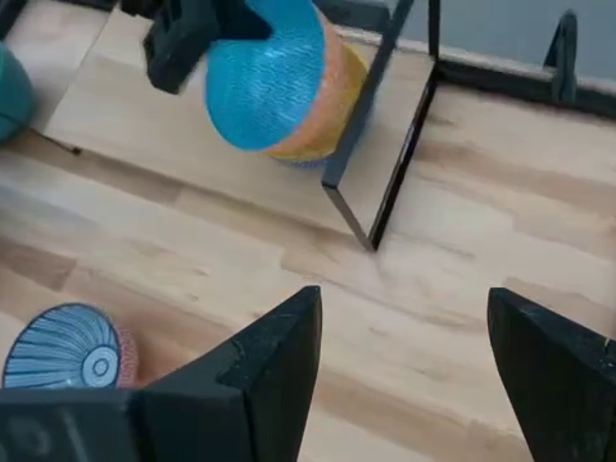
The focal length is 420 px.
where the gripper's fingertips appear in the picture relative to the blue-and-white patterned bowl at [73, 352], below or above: above
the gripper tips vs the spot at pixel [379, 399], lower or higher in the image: higher
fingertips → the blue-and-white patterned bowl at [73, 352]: 17.3 inches
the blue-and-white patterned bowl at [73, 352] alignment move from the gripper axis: left by 11.9 inches and down by 7.9 inches
